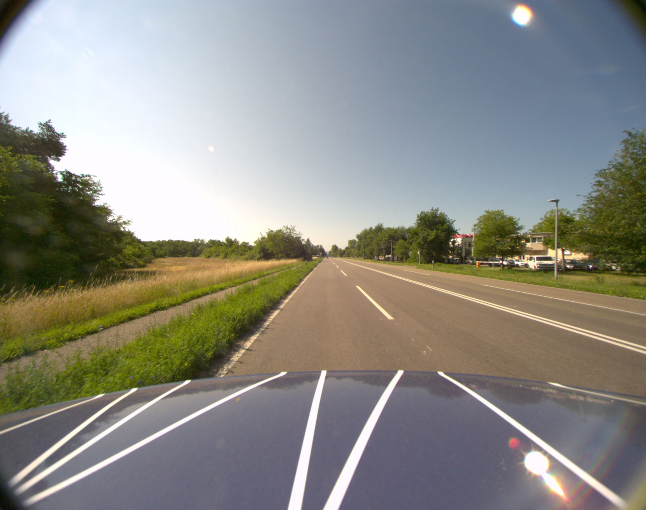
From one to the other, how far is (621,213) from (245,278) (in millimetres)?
23995

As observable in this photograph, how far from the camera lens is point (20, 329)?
15.9ft

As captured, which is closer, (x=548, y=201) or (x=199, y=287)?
(x=199, y=287)

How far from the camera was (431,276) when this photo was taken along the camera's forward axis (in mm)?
16963

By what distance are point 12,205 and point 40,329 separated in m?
19.8

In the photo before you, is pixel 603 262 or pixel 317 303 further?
pixel 603 262

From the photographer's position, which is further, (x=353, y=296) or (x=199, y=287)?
(x=199, y=287)

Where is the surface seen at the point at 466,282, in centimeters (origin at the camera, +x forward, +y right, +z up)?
(1348, 845, -148)

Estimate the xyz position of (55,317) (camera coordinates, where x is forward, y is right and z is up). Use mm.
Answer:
(5575, -6602, -1471)

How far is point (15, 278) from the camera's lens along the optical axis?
13.1 m

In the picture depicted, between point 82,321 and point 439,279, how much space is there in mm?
16722

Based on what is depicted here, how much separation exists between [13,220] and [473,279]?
3276cm

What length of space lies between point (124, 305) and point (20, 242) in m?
16.1

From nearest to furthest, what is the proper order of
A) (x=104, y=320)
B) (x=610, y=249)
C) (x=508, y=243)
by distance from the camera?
1. (x=104, y=320)
2. (x=610, y=249)
3. (x=508, y=243)

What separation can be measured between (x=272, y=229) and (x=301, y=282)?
183 ft

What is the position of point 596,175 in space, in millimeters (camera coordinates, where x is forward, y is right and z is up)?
(15573, 18678, 5649)

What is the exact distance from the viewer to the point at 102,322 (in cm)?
594

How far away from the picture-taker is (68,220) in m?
20.0

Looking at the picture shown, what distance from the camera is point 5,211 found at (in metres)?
13.5

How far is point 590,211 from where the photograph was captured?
1579 centimetres

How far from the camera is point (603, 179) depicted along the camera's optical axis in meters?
15.8

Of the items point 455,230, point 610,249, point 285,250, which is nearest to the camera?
point 610,249

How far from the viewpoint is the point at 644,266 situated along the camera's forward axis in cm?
1388
